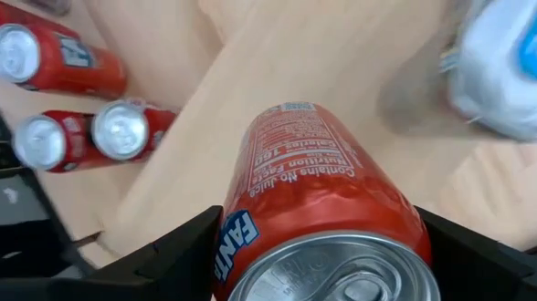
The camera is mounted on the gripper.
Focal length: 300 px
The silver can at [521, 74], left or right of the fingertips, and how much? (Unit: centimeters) Right 5.5 centimeters.
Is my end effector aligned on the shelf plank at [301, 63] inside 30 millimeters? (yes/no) No.
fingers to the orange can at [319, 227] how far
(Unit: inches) 1.6 inches.
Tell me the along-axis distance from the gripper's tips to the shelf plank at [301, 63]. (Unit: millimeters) 139 millimeters.
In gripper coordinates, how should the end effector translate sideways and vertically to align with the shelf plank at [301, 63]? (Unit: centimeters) Left 0.2 centimeters; up 5.0 centimeters.
